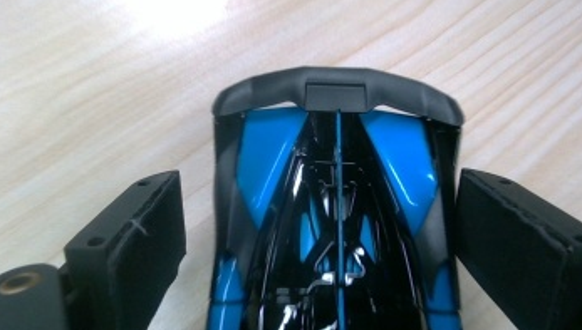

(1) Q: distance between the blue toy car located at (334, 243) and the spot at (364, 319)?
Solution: 1.5 cm
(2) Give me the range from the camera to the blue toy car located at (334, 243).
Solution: 7.6 cm
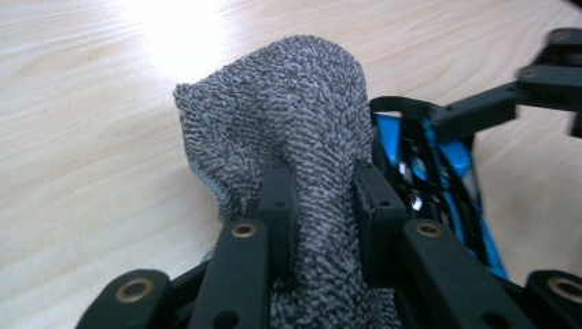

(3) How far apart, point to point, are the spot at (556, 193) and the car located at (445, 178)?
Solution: 11.7 cm
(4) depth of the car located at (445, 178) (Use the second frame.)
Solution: 14.8 cm
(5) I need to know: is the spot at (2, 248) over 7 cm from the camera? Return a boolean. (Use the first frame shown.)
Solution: true
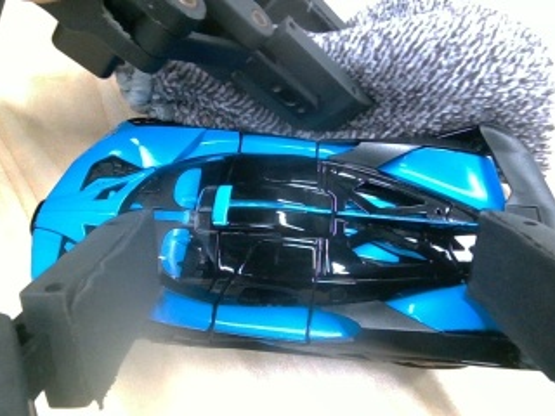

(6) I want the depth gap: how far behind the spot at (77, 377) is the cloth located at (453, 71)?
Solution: 4.6 cm
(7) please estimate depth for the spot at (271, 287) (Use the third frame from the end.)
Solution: 7.6 cm
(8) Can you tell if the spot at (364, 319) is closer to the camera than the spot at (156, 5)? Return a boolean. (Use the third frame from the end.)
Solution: true
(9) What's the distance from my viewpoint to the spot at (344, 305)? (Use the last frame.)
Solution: 9.3 cm
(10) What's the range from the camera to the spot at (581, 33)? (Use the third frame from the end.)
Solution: 15.8 cm
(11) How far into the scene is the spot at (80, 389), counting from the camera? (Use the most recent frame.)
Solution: 6.4 cm
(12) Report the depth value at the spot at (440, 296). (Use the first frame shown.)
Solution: 7.5 cm
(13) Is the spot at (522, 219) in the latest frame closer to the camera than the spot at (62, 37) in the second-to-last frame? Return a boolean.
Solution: true
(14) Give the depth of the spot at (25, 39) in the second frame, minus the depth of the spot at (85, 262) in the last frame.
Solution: 11.5 cm
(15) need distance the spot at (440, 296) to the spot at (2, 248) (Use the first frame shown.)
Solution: 13.0 cm
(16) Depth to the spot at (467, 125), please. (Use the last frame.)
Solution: 11.3 cm
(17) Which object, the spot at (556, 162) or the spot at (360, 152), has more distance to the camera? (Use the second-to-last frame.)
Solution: the spot at (556, 162)
